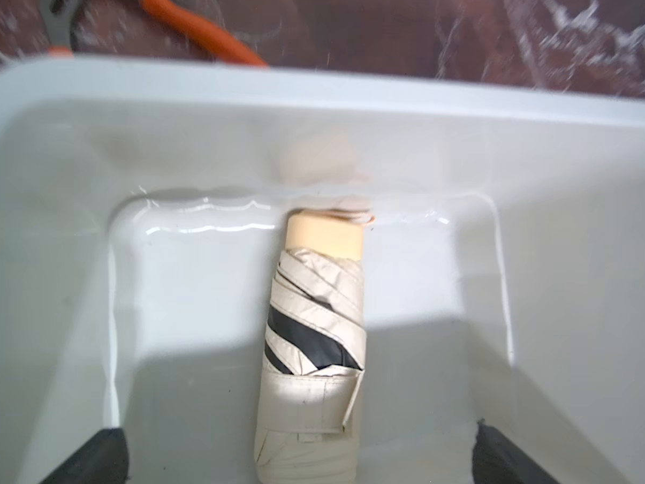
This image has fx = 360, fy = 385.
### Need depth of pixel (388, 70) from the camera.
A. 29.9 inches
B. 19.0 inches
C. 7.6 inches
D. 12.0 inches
D

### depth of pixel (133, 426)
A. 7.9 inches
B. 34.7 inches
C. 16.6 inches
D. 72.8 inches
A

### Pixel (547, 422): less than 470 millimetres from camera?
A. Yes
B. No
A

